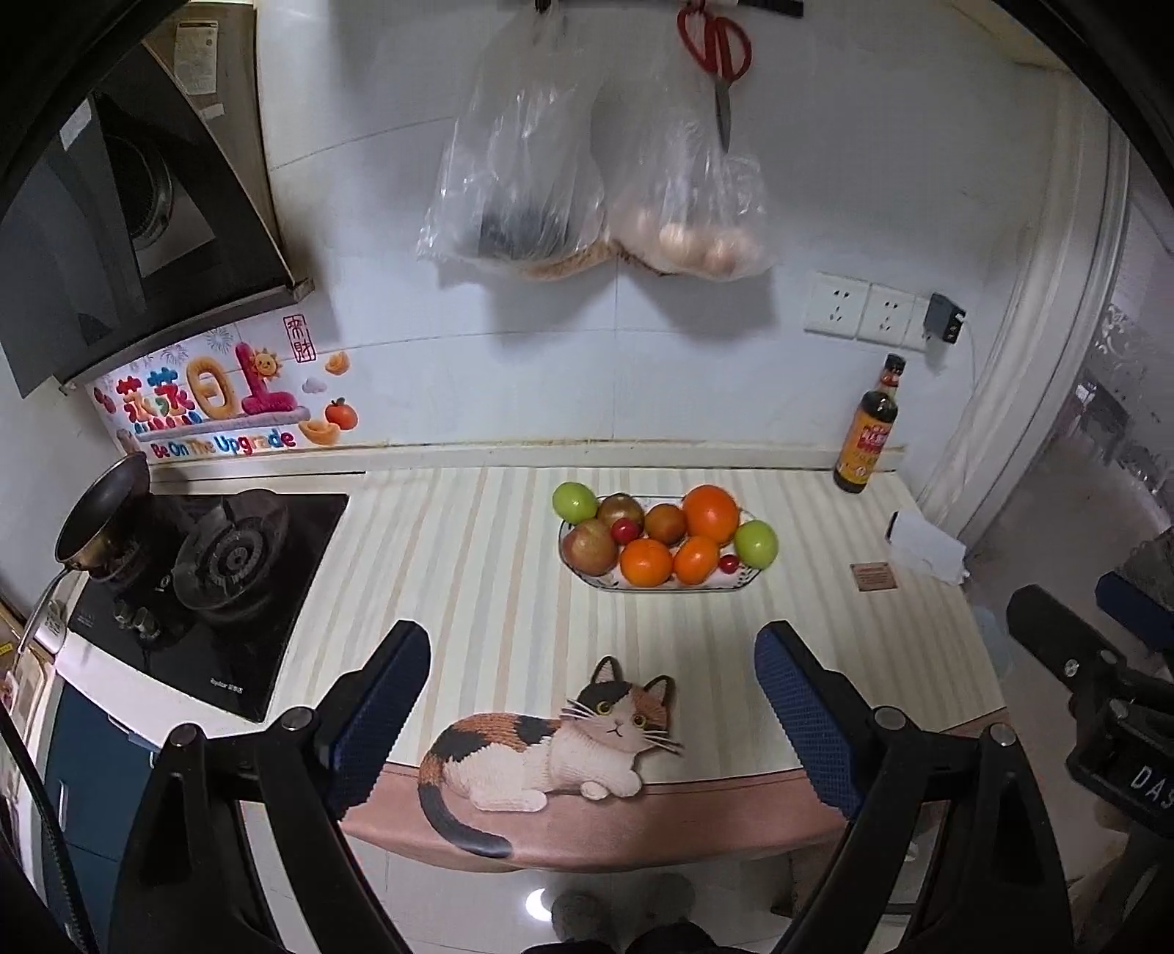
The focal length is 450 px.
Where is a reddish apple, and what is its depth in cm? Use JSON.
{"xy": [590, 546], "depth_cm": 51.6}
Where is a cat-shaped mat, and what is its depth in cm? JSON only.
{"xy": [543, 740], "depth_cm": 41.5}
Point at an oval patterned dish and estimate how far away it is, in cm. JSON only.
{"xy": [676, 586], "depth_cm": 54.2}
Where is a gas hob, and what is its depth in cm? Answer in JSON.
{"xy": [213, 580], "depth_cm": 50.5}
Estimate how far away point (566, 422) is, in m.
0.665
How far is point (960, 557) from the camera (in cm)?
53.5
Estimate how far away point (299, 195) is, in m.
0.380
